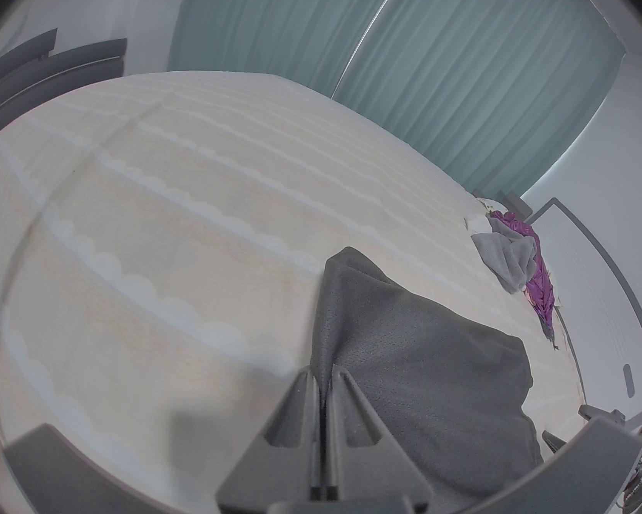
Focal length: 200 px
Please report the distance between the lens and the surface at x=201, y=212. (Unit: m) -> Approximately 0.14m.
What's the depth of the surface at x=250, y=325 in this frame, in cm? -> Approximately 11cm.
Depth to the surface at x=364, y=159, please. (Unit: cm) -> Approximately 39cm.
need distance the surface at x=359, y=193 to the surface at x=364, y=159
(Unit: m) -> Approximately 0.17m.
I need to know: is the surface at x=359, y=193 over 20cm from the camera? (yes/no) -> Yes.
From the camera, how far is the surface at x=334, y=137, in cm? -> Approximately 40cm.
